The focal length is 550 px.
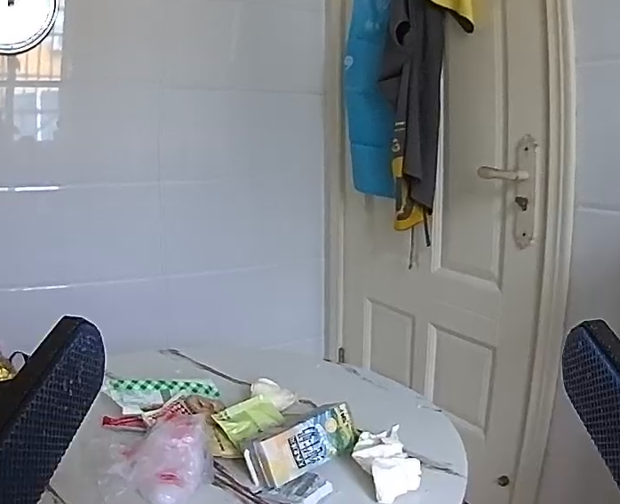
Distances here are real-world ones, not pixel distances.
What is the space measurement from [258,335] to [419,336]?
0.61 meters

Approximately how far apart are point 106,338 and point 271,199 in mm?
716

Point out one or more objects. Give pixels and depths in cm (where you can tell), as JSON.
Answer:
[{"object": "trash", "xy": [242, 432]}, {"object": "crumpled tissue", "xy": [386, 471], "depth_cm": 48.3}]

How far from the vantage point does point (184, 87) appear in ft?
5.31

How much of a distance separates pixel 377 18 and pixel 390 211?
0.56 meters

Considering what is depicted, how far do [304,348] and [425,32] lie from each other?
120.2cm

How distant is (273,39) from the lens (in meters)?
1.73

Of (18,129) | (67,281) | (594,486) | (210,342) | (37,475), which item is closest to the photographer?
(37,475)

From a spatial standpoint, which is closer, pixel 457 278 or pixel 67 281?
pixel 457 278

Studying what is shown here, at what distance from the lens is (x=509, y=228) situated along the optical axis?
1.21 m

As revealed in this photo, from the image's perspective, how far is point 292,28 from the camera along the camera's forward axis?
69.03 inches

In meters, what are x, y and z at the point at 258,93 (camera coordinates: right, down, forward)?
(-0.170, -0.514, 1.741)

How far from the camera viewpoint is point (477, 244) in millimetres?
1315

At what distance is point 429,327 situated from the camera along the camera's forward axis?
59.79 inches

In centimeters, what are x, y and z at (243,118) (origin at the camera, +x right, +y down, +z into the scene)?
(-21.7, -42.8, 173.5)

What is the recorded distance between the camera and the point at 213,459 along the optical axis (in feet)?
1.79

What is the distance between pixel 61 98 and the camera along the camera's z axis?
1439 mm

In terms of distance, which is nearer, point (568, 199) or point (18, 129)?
point (568, 199)
